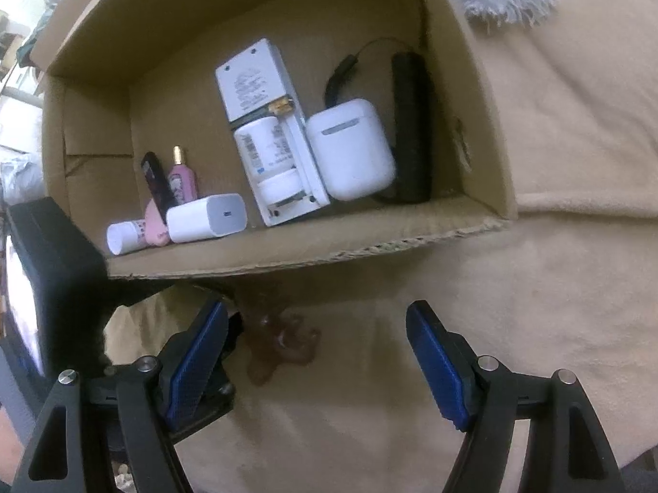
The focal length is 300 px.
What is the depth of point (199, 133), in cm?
21.6
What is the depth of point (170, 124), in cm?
22.6
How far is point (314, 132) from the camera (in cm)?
16.1
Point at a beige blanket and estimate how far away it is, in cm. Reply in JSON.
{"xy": [560, 310], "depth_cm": 11.7}
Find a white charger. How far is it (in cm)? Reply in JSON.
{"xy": [346, 137], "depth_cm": 15.6}
